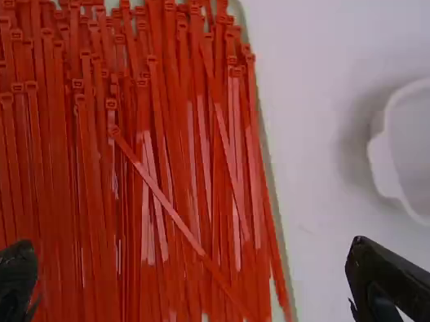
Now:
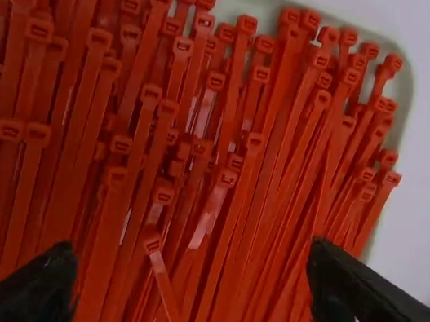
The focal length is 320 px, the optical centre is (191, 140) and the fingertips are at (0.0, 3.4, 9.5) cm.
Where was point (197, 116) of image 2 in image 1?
[116, 60]
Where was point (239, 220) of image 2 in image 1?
[163, 107]
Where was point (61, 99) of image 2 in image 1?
[38, 67]
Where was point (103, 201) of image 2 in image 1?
[78, 115]
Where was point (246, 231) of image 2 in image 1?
[171, 112]
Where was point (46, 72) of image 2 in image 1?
[26, 55]
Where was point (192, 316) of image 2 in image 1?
[158, 175]
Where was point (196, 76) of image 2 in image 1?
[106, 39]
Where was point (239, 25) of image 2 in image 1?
[120, 5]
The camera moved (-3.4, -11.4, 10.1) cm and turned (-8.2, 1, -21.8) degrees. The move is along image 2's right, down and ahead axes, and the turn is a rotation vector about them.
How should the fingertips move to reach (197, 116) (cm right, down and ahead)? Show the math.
In image 1: (116, 60)
Lens distortion: small
Without the rotation = (116, 60) rotated by (8.2, -1, 21.8) degrees = (152, -15)
Shift in y = -15 − 116 = -131 px
Pixels from centre = -15 − 140 = -155 px
Depth = (focal length × move down − pixels from centre × move ahead) / shift = (320 × (-11.4) − (-155) × 10.1) / (-131) = (-3648 − (-1565.5)) / (-131) = -2082.5 / (-131) = 15.9 cm
Right of the camera = (x − centre x) × depth / focal length = (197 − 191) × 15.9 / 320 = 0.3 cm
Down from the camera = (y − centre y) × depth / focal length = (116 − 140) × 15.9 / 320 = -1.2 cm
From the fingertips = (right, down, depth) − fingertips = (0.3, -1.2, 15.9) − (0.0, 3.4, 9.5) = (0.3, -4.6, 6.4) cm
Between the fingers? no
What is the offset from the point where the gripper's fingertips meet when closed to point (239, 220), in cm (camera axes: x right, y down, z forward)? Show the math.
In image 1: (163, 107)
Lens distortion: small
Without the rotation = (163, 107) rotated by (8.2, -1, 21.8) degrees = (180, 51)
Shift in y = 51 − 220 = -169 px
Pixels from centre = 51 − 140 = -89 px
Depth = (focal length × move down − pixels from centre × move ahead) / shift = (320 × (-11.4) − (-89) × 10.1) / (-169) = (-3648 − (-898.9)) / (-169) = -2749.1 / (-169) = 16.3 cm
Right of the camera = (x − centre x) × depth / focal length = (239 − 191) × 16.3 / 320 = 2.4 cm
Down from the camera = (y − centre y) × depth / focal length = (220 − 140) × 16.3 / 320 = 4.1 cm
From the fingertips = (right, down, depth) − fingertips = (2.4, 4.1, 16.3) − (0.0, 3.4, 9.5) = (2.4, 0.7, 6.8) cm
Between the fingers? no
